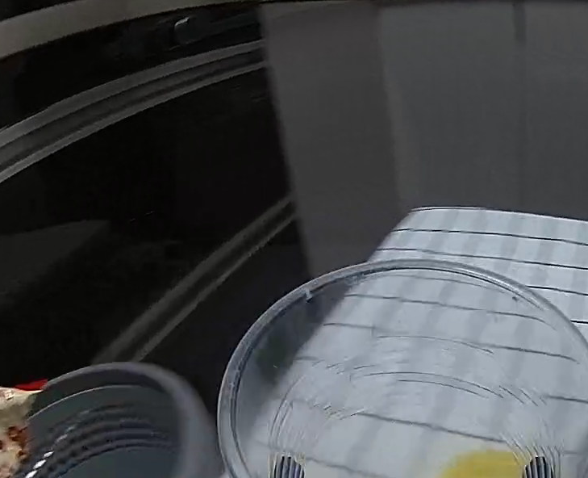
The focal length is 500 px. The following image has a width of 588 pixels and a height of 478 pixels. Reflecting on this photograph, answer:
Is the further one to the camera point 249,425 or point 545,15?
point 545,15

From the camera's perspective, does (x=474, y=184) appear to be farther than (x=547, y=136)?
Yes

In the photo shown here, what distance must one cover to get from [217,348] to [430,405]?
2.284 ft

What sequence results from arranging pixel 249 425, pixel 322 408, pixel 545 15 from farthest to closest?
pixel 545 15 → pixel 322 408 → pixel 249 425

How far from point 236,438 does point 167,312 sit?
638mm

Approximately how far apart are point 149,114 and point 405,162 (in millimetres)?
874

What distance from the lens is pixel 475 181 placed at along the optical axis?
127.5 centimetres

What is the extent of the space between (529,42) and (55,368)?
115.8 cm

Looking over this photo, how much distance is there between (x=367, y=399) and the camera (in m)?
0.116

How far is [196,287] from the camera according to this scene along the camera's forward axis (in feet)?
2.436

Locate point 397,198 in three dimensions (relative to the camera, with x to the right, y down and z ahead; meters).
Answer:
(0.288, -0.119, 1.394)

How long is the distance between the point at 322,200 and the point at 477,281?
0.957 metres

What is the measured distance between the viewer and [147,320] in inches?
25.83

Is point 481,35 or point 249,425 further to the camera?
point 481,35

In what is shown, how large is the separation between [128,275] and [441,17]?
3.175 feet

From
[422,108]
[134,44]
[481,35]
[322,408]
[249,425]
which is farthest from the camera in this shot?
[422,108]

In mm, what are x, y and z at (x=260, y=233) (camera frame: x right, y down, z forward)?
(-58, -10, 876)

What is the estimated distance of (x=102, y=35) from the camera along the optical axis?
563 mm

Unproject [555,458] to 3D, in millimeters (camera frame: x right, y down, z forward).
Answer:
(51, 42, 81)

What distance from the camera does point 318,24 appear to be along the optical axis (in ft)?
3.227

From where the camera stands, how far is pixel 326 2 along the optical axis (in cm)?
99.8

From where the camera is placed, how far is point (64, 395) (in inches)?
16.68

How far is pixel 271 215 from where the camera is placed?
900mm
